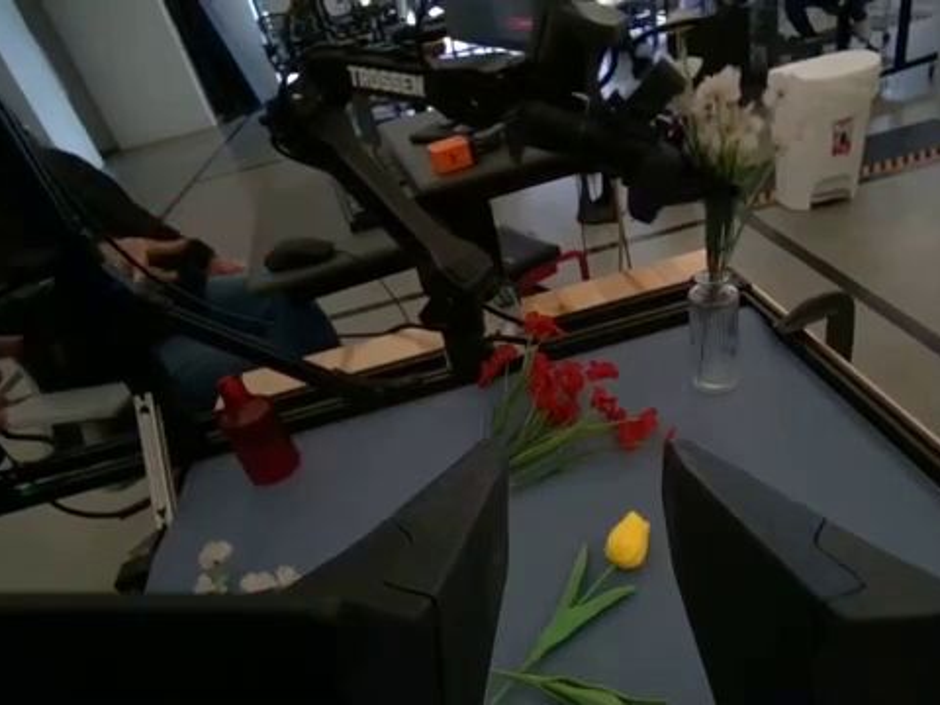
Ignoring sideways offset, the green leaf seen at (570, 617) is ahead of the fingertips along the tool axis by 30.0 centimetres.
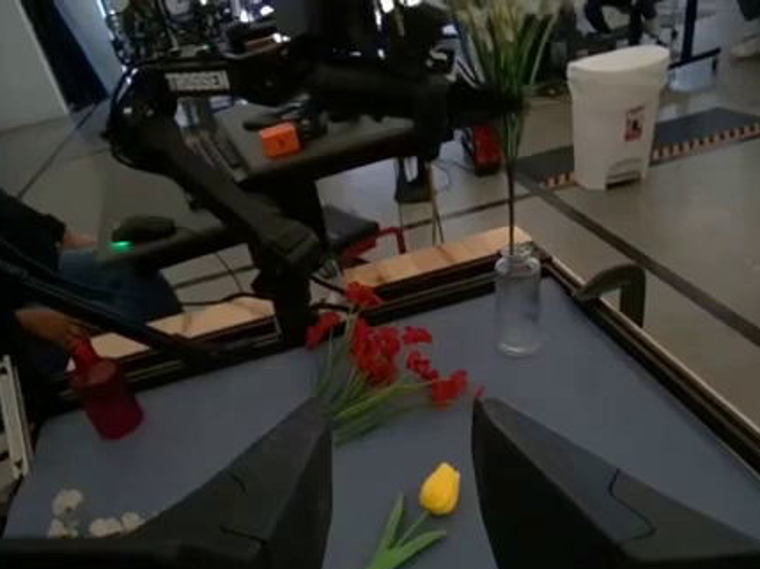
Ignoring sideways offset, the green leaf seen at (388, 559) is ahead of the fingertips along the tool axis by 30.0 centimetres.
